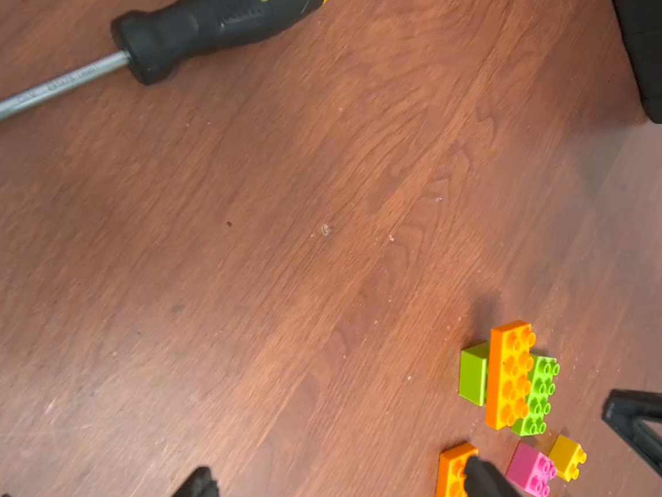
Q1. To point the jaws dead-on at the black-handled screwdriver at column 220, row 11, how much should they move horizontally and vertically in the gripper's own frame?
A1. To center the black-handled screwdriver at column 220, row 11 on the tool axis, the gripper moves 4.6 cm left and 9.7 cm up.

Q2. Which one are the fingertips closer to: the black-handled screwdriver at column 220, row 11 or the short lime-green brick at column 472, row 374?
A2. The hand is nearer to either the black-handled screwdriver at column 220, row 11 or the short lime-green brick at column 472, row 374, and that one is the black-handled screwdriver.

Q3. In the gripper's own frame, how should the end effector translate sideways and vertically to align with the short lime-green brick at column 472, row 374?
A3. The sideways and vertical offset from the gripper's axis to the short lime-green brick at column 472, row 374 is 8.7 cm right and 10.6 cm down.

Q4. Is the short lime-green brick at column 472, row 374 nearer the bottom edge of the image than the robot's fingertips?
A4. No.

